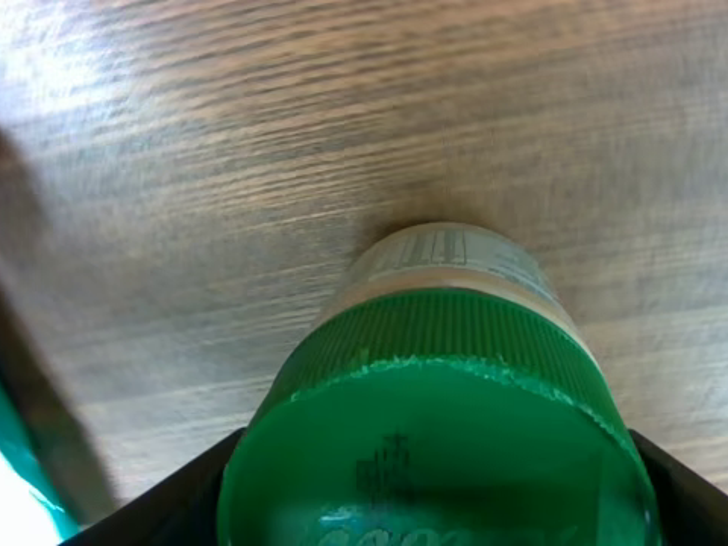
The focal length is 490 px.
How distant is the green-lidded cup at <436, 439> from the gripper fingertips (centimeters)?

About 3.0cm

